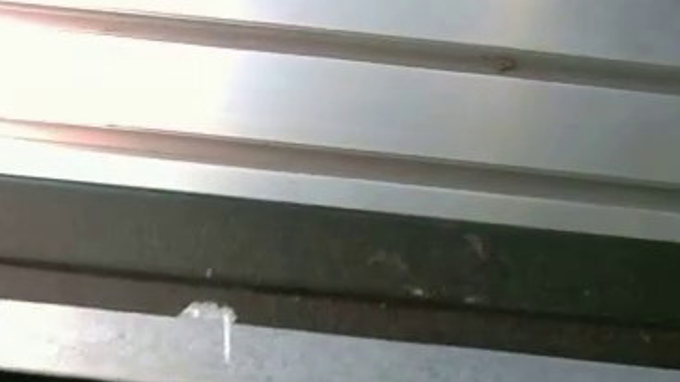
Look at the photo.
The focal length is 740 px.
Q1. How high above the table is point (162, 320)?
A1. Approx. 16.8 cm

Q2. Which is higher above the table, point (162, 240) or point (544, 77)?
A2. Point (162, 240)

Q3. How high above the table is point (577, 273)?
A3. Approx. 17.0 cm

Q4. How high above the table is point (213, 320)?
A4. Approx. 16.9 cm

